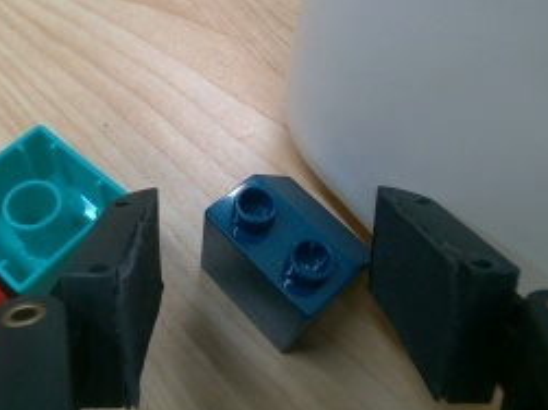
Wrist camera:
(1) Not the pixel distance, the real one: how far is point (413,3) from point (330,262)?
[a] 0.05 m [b] 0.02 m
Solution: [a]
(2) How far does the camera sit from point (276,391)?
[a] 0.11 m [b] 0.06 m
Solution: [a]
(3) does point (413,3) exceed 0.2 m in distance from the camera
[a] No [b] Yes
Solution: [a]
(4) What distance is point (339,245) from the camera at?
[a] 0.05 m [b] 0.09 m
Solution: [b]
(5) What's the distance to point (429,251) from the camera position?
[a] 0.05 m [b] 0.08 m
Solution: [b]
(6) Checking: how far is point (439,70) from my camera right now?
[a] 0.02 m [b] 0.04 m [c] 0.01 m [d] 0.09 m
Solution: [d]
(7) Distance between point (339,245) and point (429,251) please
[a] 0.02 m [b] 0.04 m [c] 0.10 m [d] 0.01 m
Solution: [a]
